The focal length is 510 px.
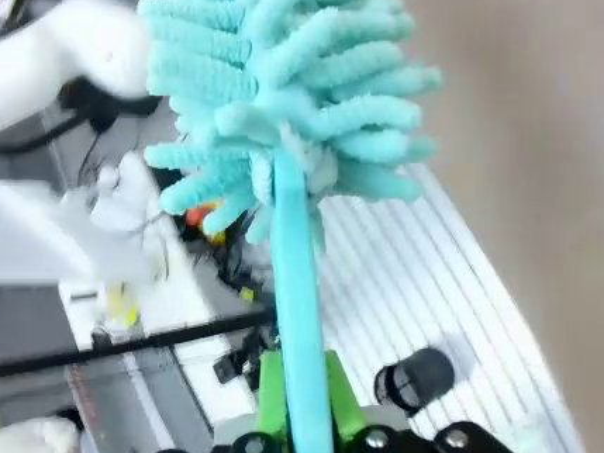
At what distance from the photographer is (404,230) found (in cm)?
74.0

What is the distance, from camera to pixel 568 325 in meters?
0.46

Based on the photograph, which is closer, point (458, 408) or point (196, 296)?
point (458, 408)

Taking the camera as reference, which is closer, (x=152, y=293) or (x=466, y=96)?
(x=466, y=96)

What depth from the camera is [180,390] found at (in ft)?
3.23

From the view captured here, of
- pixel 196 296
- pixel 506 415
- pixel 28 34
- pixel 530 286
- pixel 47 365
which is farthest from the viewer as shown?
pixel 196 296

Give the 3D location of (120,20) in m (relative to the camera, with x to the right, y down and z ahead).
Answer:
(-0.215, -0.255, 0.564)

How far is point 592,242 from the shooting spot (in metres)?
0.44

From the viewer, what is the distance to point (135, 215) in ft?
3.20

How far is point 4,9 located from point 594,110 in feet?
7.03

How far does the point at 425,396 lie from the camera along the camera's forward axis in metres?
0.64

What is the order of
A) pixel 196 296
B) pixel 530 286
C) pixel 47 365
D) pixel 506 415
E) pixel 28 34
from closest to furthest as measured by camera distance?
pixel 47 365 < pixel 530 286 < pixel 28 34 < pixel 506 415 < pixel 196 296

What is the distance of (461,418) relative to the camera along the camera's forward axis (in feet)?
2.20

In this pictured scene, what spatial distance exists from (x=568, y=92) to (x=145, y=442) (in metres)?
0.99

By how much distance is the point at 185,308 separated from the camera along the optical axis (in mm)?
937

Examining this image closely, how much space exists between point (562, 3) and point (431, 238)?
37.1 cm

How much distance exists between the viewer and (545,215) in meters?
0.47

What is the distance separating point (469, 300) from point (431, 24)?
0.36 m

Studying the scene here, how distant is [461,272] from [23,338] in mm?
2583

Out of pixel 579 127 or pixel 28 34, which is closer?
pixel 579 127

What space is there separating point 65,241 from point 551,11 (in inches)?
30.99

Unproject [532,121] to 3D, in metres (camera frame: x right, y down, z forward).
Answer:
(0.235, -0.106, 0.477)

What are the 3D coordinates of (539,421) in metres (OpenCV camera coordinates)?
(0.319, 0.249, 0.591)
